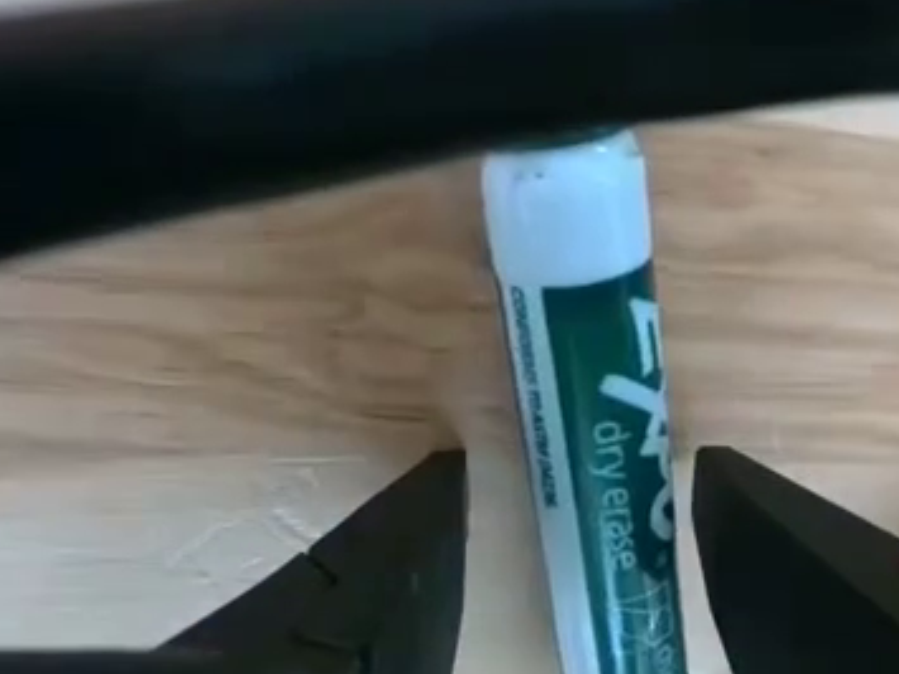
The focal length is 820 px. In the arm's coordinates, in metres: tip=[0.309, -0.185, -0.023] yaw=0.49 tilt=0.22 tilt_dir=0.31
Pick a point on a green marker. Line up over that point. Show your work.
Green marker: at (588, 520)
Going straight down, the gripper lands at: (587, 490)
Error right in the picture ≈ -0.005 m
Error up in the picture ≈ 0.007 m (measured in the arm's xy plane; from this camera angle, the point appears below the landing spot)
Picture right, in the arm's axes = (cos(yaw), sin(yaw)) = (cos(0.49), sin(0.49)) = (0.882, 0.471)
Picture up, in the arm's axes = (-sin(yaw), cos(yaw)) = (-0.471, 0.882)
Move = error right * picture right + error up * picture up = -0.005 * (0.882, 0.471) + 0.007 * (-0.471, 0.882) = (-0.008, 0.004) m
Target = tip + move = (0.309, -0.185) + (-0.008, 0.004) = (0.301, -0.181) m
Length of the move = sqrt((-0.008)^2 + 0.004^2) = 0.009 m
Lined up already (within 0.02 m)? 0.009 < 0.02, so yes
